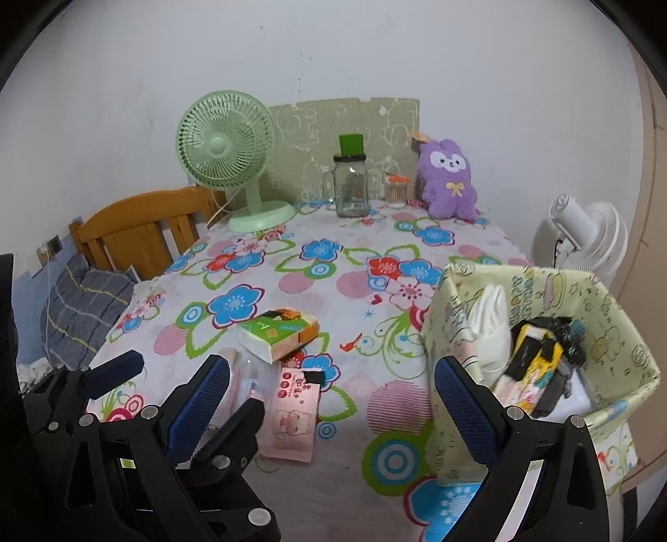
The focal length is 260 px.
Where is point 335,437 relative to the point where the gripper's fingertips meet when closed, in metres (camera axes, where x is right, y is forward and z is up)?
(0.002, 0.054, -0.087)

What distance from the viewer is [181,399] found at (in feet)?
0.24

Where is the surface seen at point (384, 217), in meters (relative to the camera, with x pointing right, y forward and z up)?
(0.119, 0.549, 0.153)

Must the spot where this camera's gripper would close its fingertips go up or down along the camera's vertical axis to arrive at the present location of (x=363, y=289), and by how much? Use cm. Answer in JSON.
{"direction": "up", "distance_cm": 3.1}

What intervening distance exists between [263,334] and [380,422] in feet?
0.43

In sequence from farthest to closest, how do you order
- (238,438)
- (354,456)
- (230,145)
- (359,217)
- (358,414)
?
1. (359,217)
2. (230,145)
3. (358,414)
4. (354,456)
5. (238,438)

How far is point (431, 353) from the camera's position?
0.684 feet

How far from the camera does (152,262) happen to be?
0.81m

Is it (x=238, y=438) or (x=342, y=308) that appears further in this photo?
(x=342, y=308)

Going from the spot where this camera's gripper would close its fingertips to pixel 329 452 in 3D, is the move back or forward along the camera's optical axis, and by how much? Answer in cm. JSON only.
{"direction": "forward", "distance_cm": 4.3}

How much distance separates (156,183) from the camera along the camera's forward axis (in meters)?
0.66

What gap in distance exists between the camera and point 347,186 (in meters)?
0.51

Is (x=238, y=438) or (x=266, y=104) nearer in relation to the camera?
(x=238, y=438)

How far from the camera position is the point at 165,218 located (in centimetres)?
70.4

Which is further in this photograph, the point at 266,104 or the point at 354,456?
the point at 266,104

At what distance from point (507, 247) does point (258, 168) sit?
20.21 inches

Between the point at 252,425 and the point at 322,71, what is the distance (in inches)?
27.55

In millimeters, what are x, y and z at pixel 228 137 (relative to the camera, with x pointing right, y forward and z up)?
(-190, 390, 274)

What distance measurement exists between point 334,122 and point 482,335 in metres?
0.61

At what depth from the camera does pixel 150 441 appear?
50 millimetres

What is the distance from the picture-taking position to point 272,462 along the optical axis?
0.17 metres

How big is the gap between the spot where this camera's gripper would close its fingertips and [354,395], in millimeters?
108

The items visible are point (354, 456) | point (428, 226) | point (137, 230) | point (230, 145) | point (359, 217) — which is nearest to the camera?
point (354, 456)

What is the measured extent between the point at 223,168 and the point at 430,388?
49.2cm

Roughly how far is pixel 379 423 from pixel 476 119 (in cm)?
71.6

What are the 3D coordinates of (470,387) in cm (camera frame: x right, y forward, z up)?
(5.2, 8.0, -3.8)

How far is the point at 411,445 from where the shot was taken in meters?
0.17
